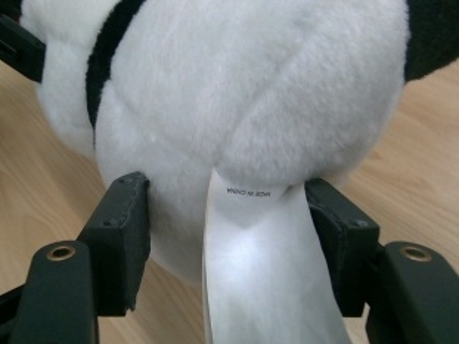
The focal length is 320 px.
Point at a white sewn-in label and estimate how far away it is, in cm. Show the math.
Pixel: (263, 272)
Endpoints: (202, 262), (325, 262)
Size in pixels = 325 - 202 = 123 px
Actual size: about 2.8 cm
Distance from the camera = focal length * actual size / size in pixels = 320 * 2.8 / 123 = 7.3 cm
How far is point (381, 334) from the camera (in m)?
0.068
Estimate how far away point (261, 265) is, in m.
0.076
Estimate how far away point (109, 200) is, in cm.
8.4
